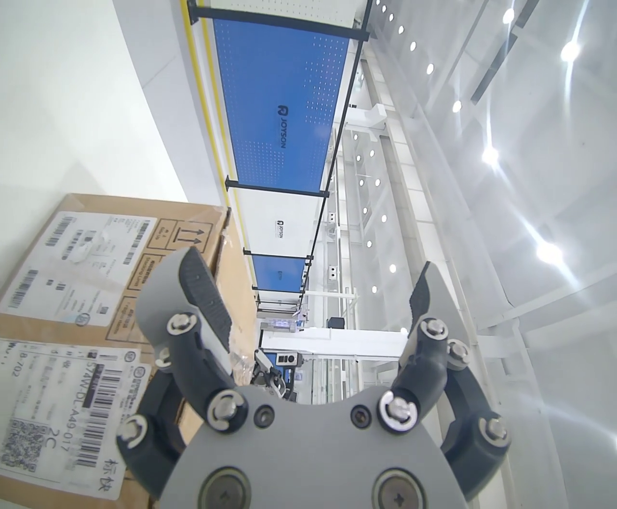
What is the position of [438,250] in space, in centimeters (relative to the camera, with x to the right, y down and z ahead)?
(314.6, -11.1, 577.7)

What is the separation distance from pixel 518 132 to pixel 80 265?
6.218 m

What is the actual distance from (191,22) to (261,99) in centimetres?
64.3

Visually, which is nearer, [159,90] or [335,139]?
[159,90]

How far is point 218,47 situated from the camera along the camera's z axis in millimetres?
1558

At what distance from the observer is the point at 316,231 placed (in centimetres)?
336.6

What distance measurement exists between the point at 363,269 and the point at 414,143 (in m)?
4.261

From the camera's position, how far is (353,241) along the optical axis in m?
7.625

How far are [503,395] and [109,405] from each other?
6.380m

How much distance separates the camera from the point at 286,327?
21.573ft

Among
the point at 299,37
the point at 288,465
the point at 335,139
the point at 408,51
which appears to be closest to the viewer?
the point at 288,465

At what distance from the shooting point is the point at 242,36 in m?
1.504

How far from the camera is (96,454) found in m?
0.111

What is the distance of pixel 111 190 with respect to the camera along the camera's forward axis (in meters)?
0.274

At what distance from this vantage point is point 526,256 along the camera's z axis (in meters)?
4.083

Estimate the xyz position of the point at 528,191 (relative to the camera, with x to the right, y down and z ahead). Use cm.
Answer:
(394.9, -117.0, 403.3)

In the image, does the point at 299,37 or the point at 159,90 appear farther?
the point at 299,37
